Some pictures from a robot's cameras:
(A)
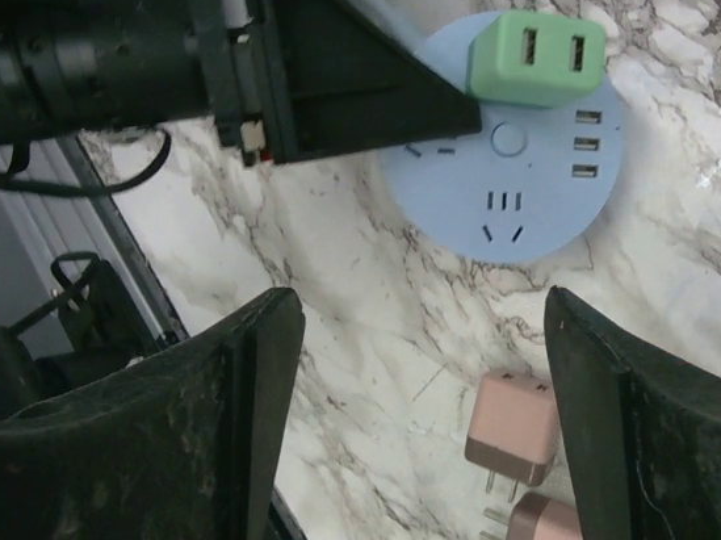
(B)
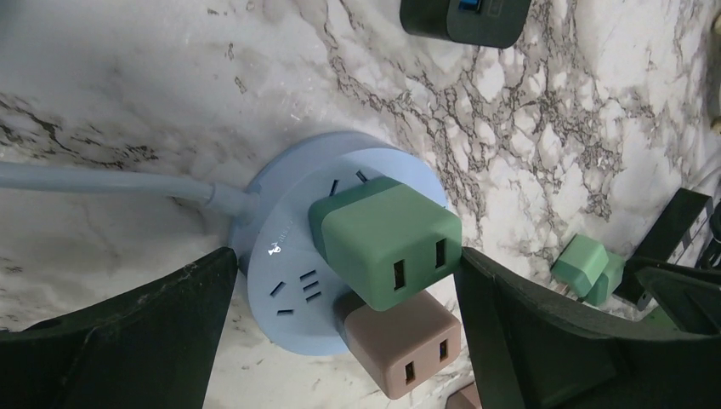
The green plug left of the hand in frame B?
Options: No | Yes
No
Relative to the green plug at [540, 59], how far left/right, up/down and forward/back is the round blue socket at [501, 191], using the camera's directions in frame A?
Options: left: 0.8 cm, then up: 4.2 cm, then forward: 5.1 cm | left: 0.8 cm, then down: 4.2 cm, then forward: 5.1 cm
left: 0.8 cm, then down: 4.2 cm, then forward: 5.1 cm
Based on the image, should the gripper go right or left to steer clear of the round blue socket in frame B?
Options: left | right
right
